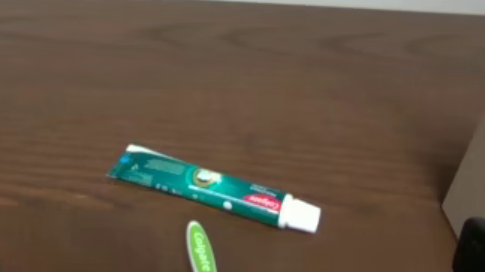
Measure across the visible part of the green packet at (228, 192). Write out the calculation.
Actual span ≈ 14.0 cm
Edges: (120, 160), (318, 219)
Span in pixels = √((318 − 120)² + (219 − 160)²) = 207 px
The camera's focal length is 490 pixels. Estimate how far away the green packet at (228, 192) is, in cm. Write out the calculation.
Depth = focal length × actual span ÷ span in pixels = 490 × 14.0 ÷ 207 = 33.1 cm
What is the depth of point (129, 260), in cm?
28.4
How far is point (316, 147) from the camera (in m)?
0.387
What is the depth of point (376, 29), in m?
0.581
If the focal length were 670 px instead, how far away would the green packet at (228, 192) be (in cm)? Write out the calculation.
Depth = focal length × actual span ÷ span in pixels = 670 × 14.0 ÷ 207 = 45.3 cm
